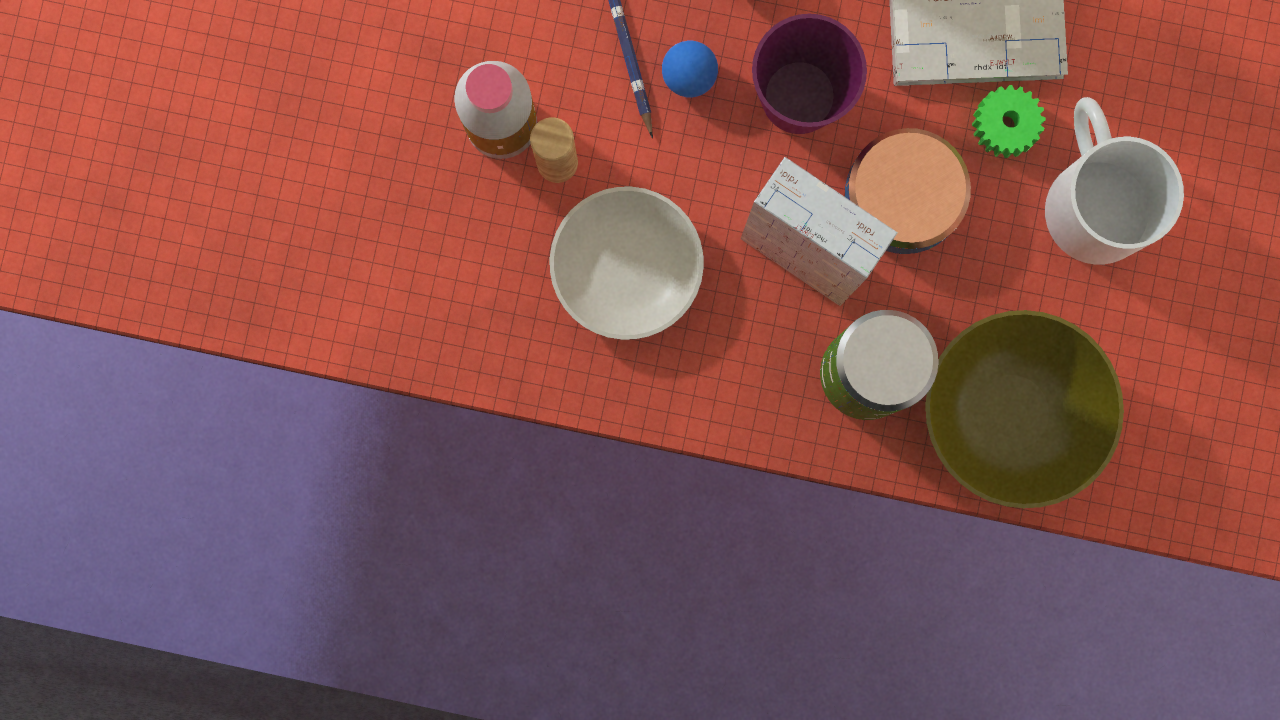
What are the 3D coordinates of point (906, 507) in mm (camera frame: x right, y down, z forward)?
(285, 158, 2078)

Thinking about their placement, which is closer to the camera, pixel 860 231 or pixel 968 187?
pixel 860 231

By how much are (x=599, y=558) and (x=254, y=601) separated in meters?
0.370

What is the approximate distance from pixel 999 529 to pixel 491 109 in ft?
3.284

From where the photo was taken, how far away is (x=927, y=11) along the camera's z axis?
137.8cm

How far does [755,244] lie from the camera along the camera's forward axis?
136.1cm

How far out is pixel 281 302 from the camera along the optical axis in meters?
1.377

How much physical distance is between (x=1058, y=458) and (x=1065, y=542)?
74.9 centimetres

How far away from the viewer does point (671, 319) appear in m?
1.352

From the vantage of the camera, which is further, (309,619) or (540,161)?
(309,619)

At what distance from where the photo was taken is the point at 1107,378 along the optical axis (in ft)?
4.362

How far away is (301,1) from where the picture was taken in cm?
139.4

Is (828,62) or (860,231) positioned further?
(828,62)

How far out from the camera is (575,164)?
1362 millimetres

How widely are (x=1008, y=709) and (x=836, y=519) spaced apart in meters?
0.270

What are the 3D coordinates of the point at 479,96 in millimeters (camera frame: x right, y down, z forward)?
(-105, -172, 1268)

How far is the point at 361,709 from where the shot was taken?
6.337 feet
